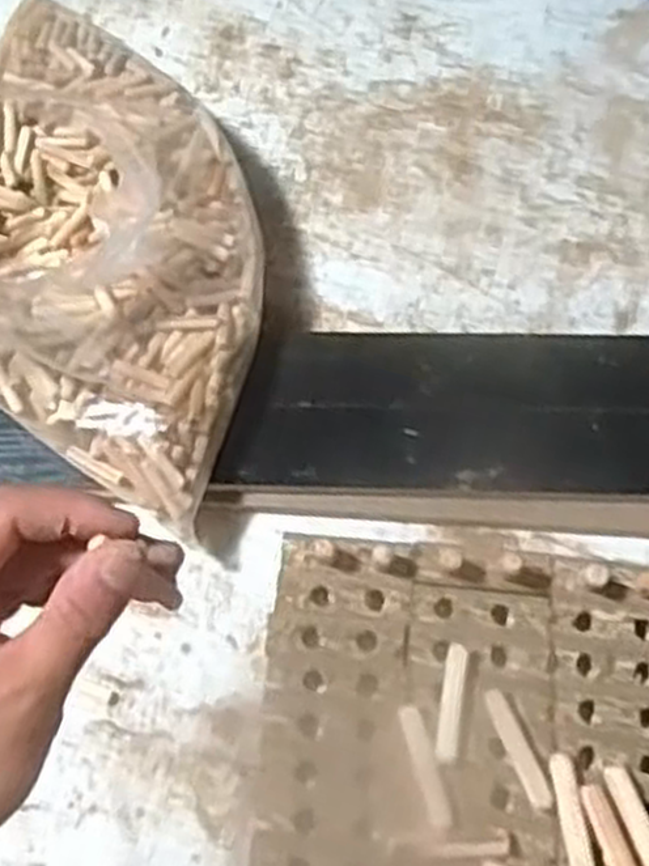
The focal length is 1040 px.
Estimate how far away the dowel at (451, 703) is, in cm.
36.4
